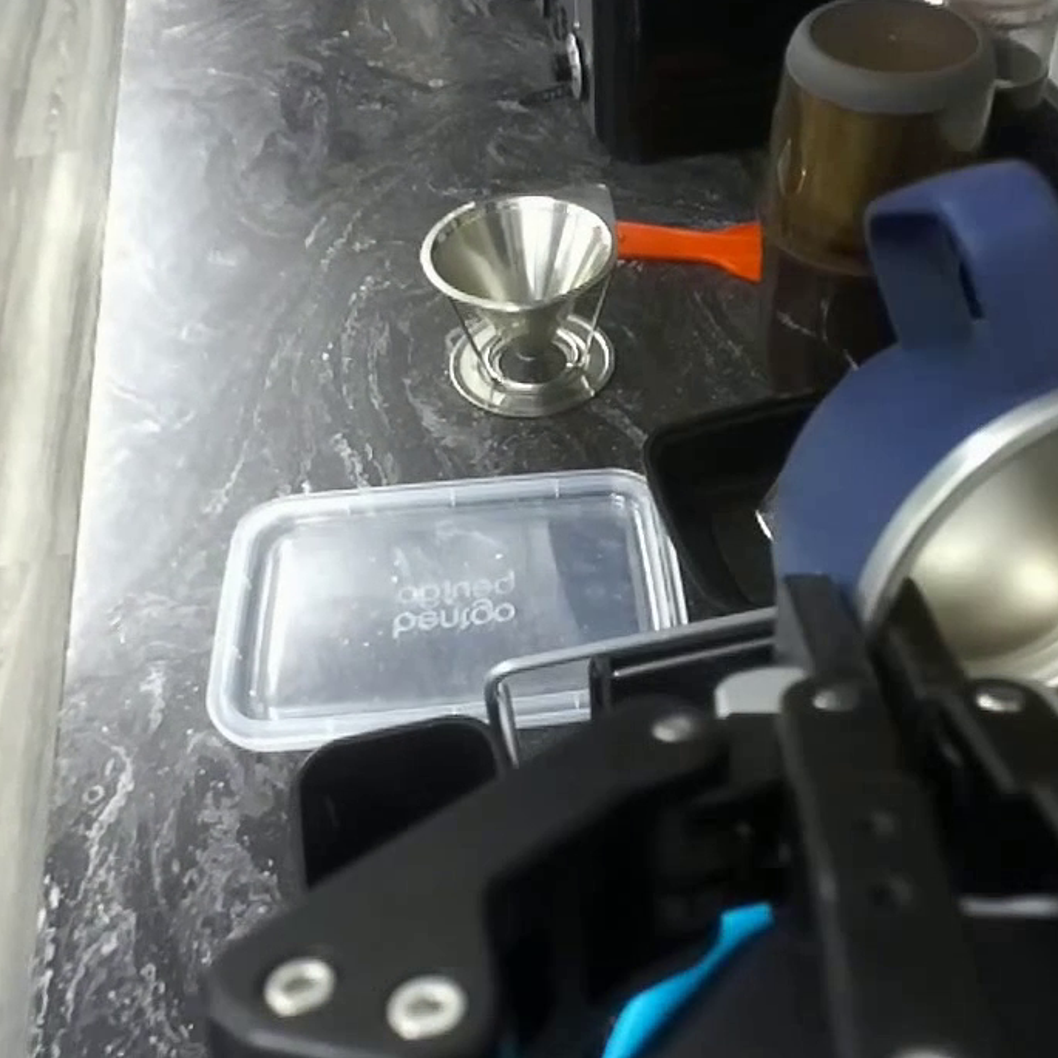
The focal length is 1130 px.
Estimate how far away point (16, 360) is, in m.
2.05
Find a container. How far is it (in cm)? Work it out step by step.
Position in the image: (447, 618)
Opposite edges: (212, 637), (674, 560)
Span in pixels = sqrt((674 - 212)^2 + (637 - 560)^2) = 468 px
Physical span: about 22.2 cm
Distance from the camera = focal length * physical span / span in pixels = 1130 * 22.2 / 468 = 53.6 cm
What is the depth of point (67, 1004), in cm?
43.8
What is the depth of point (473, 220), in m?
0.64
